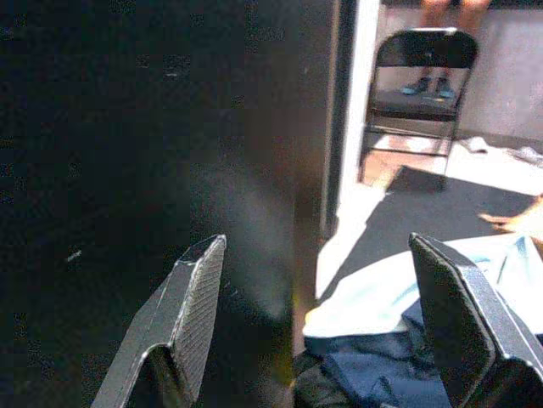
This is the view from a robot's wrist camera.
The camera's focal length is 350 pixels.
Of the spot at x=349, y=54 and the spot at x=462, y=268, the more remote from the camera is the spot at x=349, y=54.
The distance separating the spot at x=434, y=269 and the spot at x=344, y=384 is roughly 293 mm.
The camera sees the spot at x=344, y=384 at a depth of 340 mm.
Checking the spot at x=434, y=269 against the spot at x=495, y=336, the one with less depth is the spot at x=495, y=336.
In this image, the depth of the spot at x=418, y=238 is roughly 109 mm.
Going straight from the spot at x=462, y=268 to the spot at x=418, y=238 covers 24 mm.
